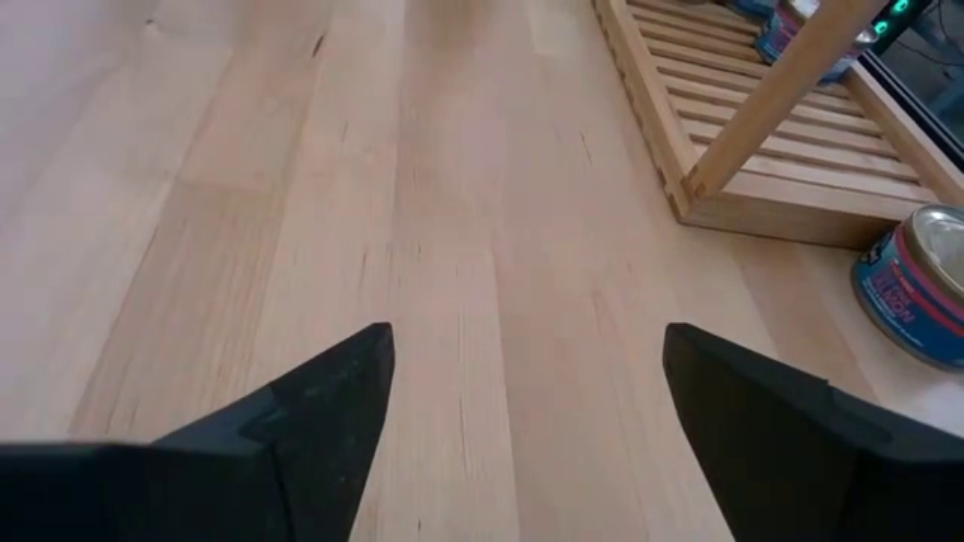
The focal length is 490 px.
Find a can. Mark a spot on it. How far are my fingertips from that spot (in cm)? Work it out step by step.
Where the fingertips would meet: pixel (530, 353), depth ≈ 10.9 cm
Can: pixel (909, 271), depth ≈ 24.5 cm
Forward = object depth - fingertip depth = 24.5 - 10.9 = 13.6 cm
Right of the fingertips ≈ 20.6 cm
Down from the fingertips ≈ -1.8 cm
Total distance = √(forward² + right² + down²) = √(13.6² + 20.6² + (-1.8)²) = 24.7 cm
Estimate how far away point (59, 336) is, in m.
0.160
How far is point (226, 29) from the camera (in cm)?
28.2
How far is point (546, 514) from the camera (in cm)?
16.4
